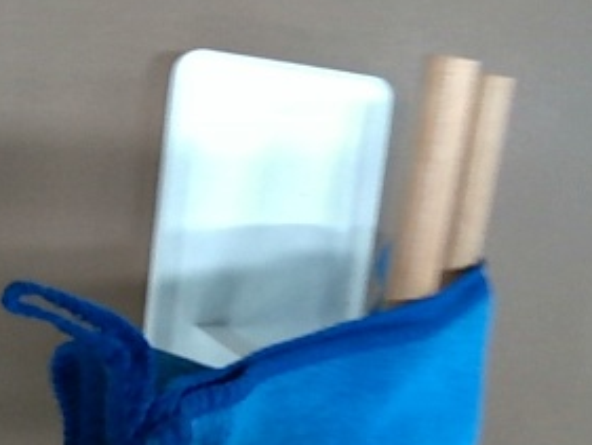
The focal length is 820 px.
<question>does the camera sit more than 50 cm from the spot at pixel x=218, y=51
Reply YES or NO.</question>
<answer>NO</answer>
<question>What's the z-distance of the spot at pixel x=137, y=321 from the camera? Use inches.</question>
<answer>13.8 in</answer>
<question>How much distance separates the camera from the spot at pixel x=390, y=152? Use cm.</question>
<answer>40.3 cm</answer>
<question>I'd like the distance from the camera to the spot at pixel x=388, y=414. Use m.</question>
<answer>0.184 m</answer>
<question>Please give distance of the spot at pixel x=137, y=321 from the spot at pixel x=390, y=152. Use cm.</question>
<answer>14.7 cm</answer>
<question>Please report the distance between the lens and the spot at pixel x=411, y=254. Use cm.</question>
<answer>25.2 cm</answer>
